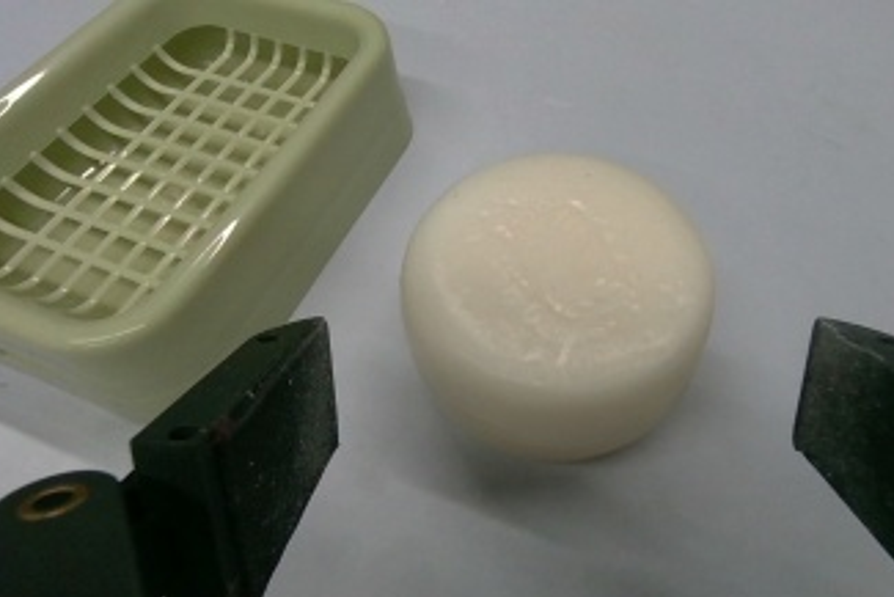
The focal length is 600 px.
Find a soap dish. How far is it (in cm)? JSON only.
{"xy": [158, 180], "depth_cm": 15.9}
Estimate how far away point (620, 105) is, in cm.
19.6
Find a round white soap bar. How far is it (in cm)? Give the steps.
Position in the image: (554, 281)
Edges: (446, 194), (664, 412)
Apparent span = sqrt((664 - 446)^2 + (412 - 194)^2) = 308 px
Physical span ≈ 6.4 cm
Depth = focal length * physical span / apparent span = 600 * 6.4 / 308 = 12.5 cm
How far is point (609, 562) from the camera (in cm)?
12.6
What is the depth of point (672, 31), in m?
0.216
